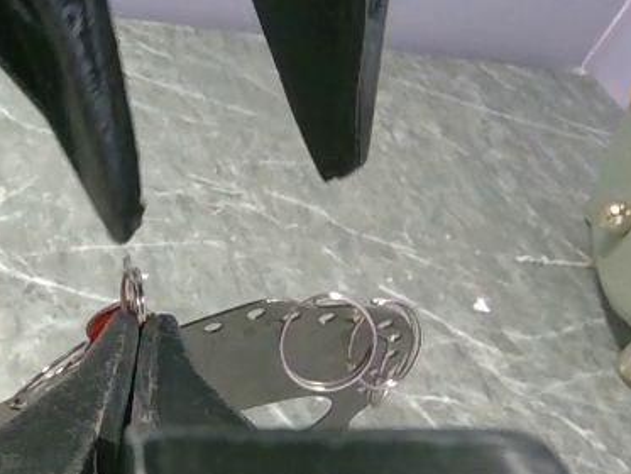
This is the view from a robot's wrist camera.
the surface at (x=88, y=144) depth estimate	11.5 centimeters
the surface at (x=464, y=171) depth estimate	61.8 centimeters
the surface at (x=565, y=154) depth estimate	68.3 centimeters
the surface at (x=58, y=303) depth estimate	39.4 centimeters
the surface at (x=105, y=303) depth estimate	40.6 centimeters
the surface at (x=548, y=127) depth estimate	71.4 centimeters
